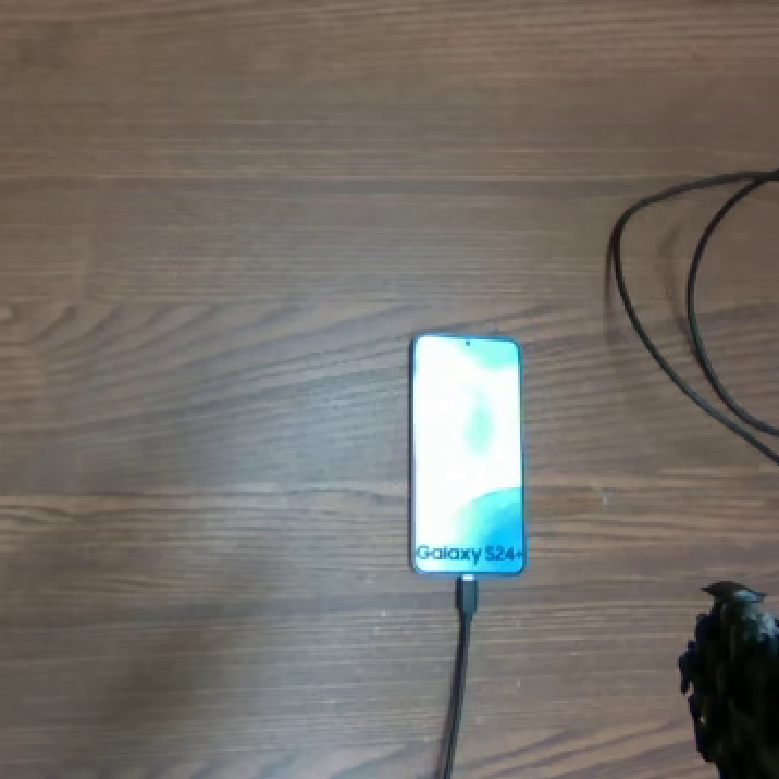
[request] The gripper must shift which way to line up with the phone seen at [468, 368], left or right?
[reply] right
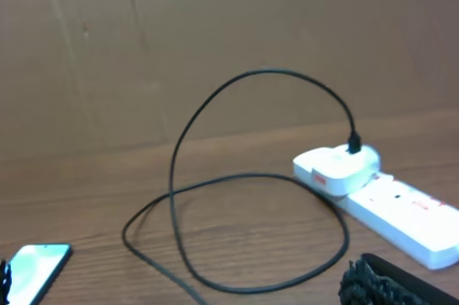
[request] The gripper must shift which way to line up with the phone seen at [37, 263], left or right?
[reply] left
